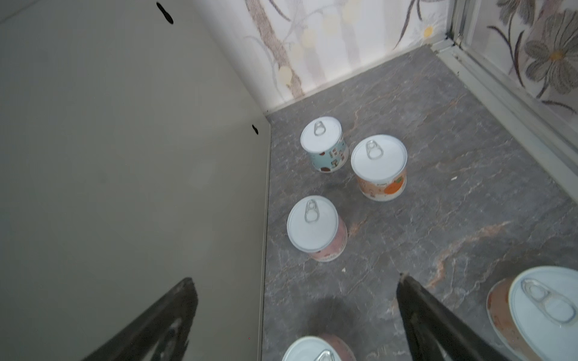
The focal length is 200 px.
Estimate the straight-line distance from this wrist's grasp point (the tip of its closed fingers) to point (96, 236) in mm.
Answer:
155

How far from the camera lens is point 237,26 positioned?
0.444 meters

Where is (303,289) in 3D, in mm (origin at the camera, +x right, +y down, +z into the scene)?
(10, 163, 304)

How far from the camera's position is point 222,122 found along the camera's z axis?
0.328 metres

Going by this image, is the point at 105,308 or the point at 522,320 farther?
the point at 522,320

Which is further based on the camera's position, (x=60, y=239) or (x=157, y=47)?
(x=157, y=47)

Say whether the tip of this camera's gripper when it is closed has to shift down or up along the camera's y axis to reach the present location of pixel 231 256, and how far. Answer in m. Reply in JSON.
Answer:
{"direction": "down", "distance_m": 0.055}

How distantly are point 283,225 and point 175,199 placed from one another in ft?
0.644

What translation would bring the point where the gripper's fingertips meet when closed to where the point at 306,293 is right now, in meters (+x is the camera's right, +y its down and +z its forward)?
(0.015, 0.115, 0.205)

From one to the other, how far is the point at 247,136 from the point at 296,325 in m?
0.306

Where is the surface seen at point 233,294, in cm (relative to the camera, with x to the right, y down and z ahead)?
(-8.2, 14.7, 26.4)

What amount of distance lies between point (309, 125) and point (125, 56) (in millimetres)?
266

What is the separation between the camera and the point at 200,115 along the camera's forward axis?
286 millimetres

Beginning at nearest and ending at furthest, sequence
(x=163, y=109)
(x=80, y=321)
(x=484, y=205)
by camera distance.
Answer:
(x=80, y=321) → (x=163, y=109) → (x=484, y=205)

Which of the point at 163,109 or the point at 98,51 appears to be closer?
the point at 98,51

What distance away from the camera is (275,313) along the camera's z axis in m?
0.303

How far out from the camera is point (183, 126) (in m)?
0.250

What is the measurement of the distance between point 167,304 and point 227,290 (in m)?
0.204

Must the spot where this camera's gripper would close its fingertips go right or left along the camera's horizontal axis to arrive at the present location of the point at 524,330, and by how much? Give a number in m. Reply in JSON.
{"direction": "right", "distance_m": 0.185}

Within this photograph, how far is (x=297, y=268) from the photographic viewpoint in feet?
1.058

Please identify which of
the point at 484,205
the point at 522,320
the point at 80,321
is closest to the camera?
the point at 80,321

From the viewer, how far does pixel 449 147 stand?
1.052ft

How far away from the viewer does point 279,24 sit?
44.9cm

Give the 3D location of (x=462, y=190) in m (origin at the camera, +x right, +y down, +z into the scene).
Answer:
(0.231, 0.022, 0.285)

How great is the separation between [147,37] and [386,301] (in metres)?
0.411

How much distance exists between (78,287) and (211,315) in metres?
0.129

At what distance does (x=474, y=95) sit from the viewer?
34.8 centimetres
